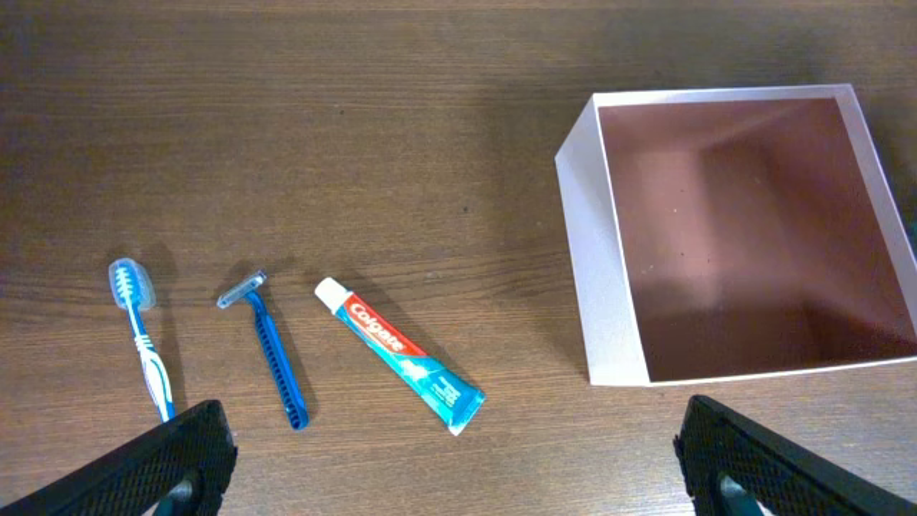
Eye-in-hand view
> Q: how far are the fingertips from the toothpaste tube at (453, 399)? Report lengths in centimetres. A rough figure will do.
24 centimetres from the fingertips.
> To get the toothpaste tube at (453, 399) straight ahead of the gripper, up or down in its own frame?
The gripper should go down.
